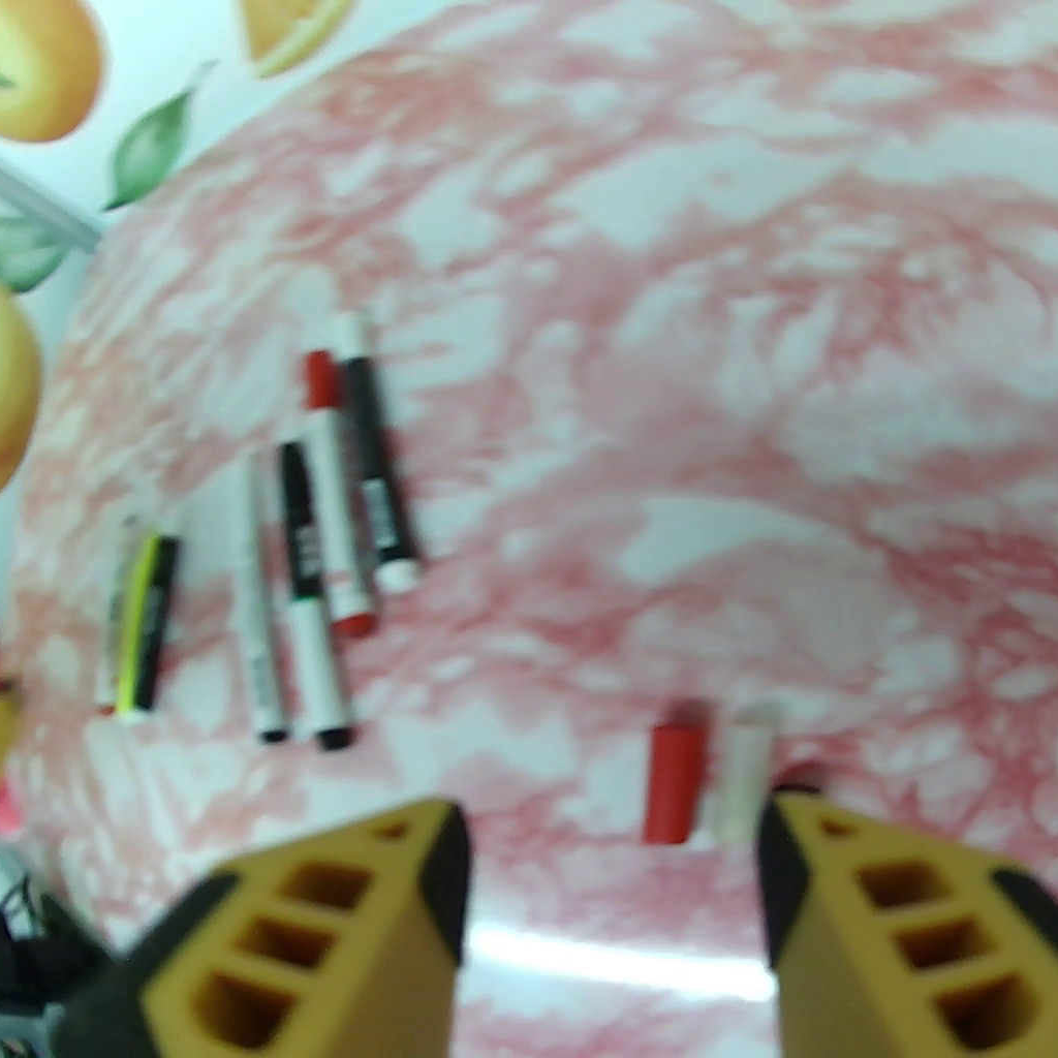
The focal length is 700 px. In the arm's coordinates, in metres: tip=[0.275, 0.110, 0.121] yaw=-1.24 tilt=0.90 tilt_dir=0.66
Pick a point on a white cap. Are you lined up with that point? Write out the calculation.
White cap: pixel (748, 768)
Going straight down, the gripper lands at: (769, 785)
Gap right in the image ≈ -0.005 m
Gap up in the image ≈ 0.007 m
Image right, in the arm's axes = (cos(yaw), sin(yaw)) = (cos(-1.24), sin(-1.24)) = (0.325, -0.946)
Image up, in the arm's axes = (-sin(yaw), cos(yaw)) = (0.946, 0.325)
Move = gap right × image right + gap up × image up = -0.005 × (0.325, -0.946) + 0.007 × (0.946, 0.325) = (0.005, 0.007) m
Target = tip + move = (0.275, 0.110) + (0.005, 0.007) = (0.280, 0.117) m
Distance to move = √(0.005² + 0.007²) = 0.009 m
Lined up (within 0.02 m)? 0.009 < 0.02, so yes
